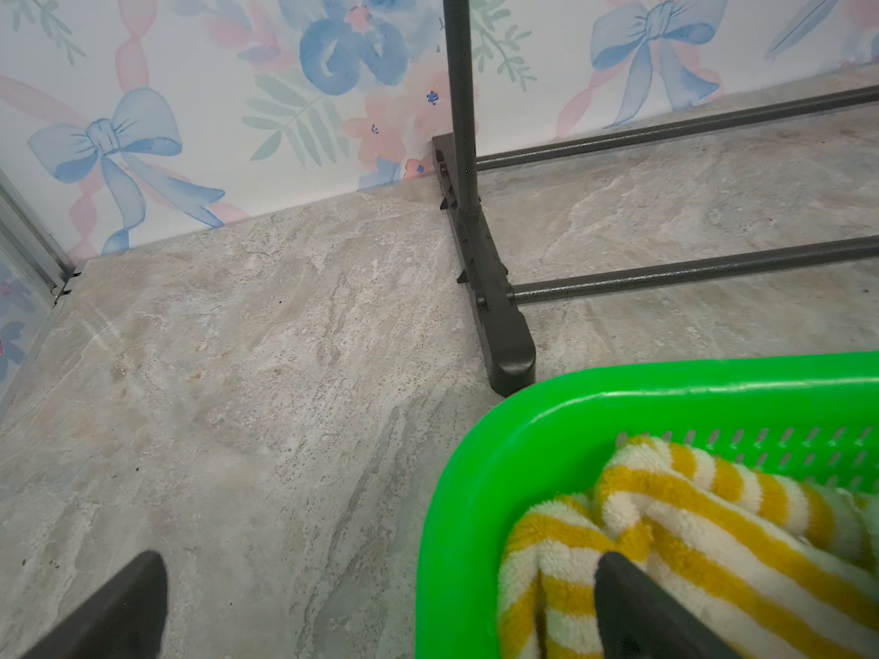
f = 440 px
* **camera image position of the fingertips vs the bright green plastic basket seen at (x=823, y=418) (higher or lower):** lower
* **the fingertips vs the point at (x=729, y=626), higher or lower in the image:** higher
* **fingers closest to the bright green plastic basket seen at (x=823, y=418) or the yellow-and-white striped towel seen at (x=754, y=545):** the yellow-and-white striped towel
